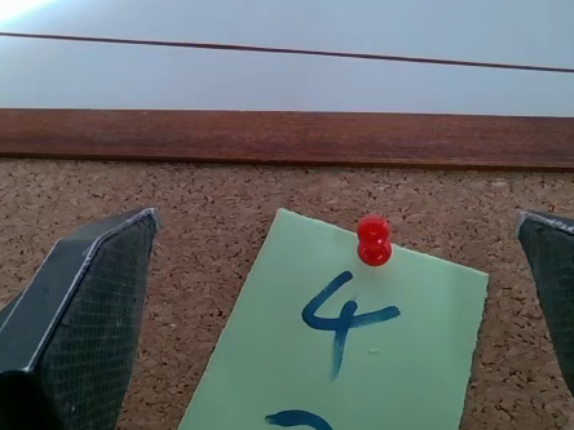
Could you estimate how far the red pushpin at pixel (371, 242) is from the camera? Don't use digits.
thirteen centimetres
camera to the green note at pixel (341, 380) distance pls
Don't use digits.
eleven centimetres
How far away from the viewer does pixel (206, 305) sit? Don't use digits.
twelve centimetres
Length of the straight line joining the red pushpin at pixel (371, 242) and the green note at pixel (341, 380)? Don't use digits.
three centimetres
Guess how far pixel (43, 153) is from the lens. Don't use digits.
fourteen centimetres
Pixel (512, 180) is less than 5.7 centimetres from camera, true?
no
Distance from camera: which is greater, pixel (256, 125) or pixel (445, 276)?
pixel (256, 125)
